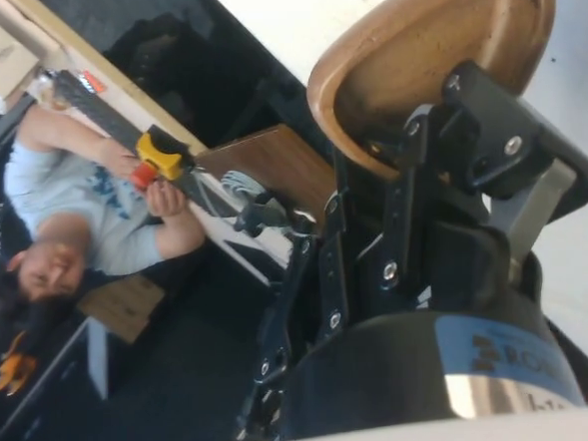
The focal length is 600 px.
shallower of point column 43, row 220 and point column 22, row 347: Point column 43, row 220
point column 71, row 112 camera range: 1.39 m
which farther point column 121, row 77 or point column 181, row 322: Point column 181, row 322
